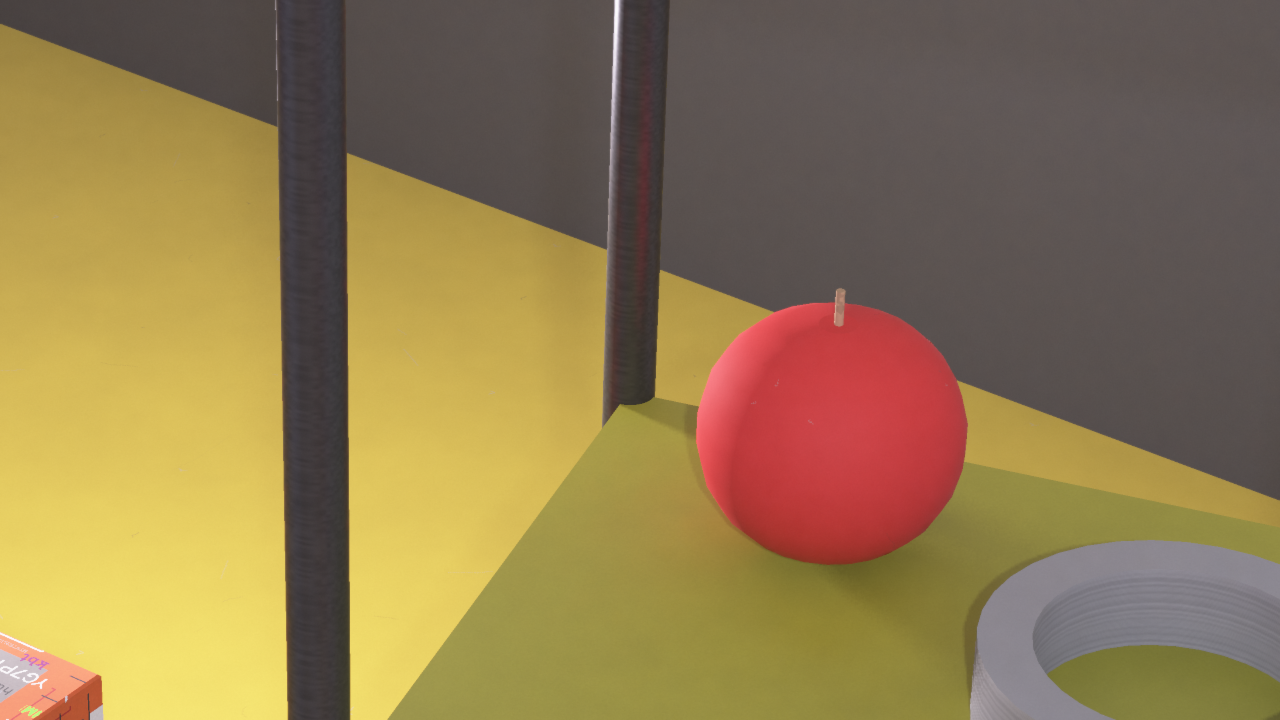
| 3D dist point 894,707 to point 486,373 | 30.0 inches. |
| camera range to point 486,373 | 69.3 inches. |
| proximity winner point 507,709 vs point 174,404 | Point 507,709. |
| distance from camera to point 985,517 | 43.2 inches. |
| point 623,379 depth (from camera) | 45.0 inches. |
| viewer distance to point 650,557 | 42.3 inches. |
